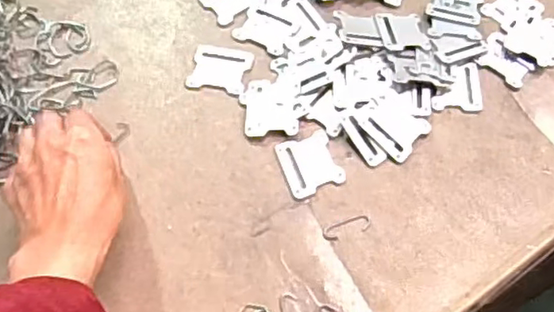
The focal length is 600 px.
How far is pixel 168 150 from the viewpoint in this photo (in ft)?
1.66

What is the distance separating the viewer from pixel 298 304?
17.44 inches

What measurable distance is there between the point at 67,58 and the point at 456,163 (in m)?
0.35

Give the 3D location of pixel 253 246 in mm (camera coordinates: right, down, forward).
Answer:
(-16, 67, 467)

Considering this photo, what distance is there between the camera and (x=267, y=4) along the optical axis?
0.56 meters

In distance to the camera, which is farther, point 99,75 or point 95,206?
point 99,75

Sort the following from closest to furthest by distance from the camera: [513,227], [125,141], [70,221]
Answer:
1. [70,221]
2. [513,227]
3. [125,141]

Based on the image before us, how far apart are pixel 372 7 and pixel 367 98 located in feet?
0.35

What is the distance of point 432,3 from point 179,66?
0.24m

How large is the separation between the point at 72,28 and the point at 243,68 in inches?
6.35

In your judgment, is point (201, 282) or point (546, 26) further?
point (546, 26)

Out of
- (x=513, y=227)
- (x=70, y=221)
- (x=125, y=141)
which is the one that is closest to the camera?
(x=70, y=221)

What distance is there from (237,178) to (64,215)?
13.4 cm

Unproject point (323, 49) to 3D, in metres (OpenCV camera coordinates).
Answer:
(0.041, -0.094, 0.524)

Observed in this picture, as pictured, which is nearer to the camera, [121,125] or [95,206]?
[95,206]

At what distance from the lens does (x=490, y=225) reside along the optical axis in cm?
45.6

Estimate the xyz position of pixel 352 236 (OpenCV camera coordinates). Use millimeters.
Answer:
(58, 61, 460)

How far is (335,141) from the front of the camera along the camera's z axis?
0.49 meters

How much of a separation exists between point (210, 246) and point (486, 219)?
21.2 centimetres

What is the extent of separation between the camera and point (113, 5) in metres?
0.57

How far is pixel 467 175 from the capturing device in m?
0.47

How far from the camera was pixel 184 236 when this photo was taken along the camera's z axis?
47.4 cm

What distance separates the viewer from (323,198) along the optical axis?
1.558 ft
